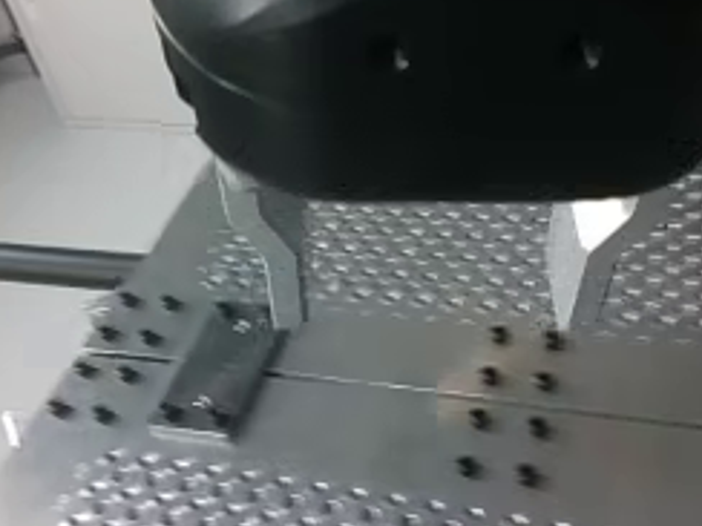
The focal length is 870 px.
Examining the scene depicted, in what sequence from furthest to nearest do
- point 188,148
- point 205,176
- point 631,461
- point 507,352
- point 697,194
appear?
point 188,148
point 205,176
point 697,194
point 507,352
point 631,461

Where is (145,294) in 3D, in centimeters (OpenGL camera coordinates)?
(-13.4, -2.1, -57.2)

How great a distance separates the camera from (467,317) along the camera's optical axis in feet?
1.680

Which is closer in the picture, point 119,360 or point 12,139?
point 119,360

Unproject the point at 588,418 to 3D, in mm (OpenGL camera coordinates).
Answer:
(122, -80, -446)

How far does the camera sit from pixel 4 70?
7.784ft

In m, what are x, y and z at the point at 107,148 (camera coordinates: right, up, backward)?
(-0.559, 0.265, -2.031)

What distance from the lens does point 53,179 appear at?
6.471 feet

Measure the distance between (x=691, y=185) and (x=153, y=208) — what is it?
1434 mm

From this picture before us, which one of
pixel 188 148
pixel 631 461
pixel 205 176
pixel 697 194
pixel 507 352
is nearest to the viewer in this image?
pixel 631 461

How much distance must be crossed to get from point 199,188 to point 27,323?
1.200m

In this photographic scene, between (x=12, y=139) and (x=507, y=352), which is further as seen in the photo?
(x=12, y=139)

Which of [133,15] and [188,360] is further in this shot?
[133,15]

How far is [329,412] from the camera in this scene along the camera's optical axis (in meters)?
0.475

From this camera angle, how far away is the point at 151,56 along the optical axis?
190.5 centimetres

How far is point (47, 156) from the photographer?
2.048 m

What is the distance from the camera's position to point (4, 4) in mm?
2147

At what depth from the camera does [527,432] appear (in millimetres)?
445

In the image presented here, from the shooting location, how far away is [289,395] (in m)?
0.489

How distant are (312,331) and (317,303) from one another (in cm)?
2.4

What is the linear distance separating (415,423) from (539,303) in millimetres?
110

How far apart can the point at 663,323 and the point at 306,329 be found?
0.673ft

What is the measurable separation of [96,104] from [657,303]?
177.2cm
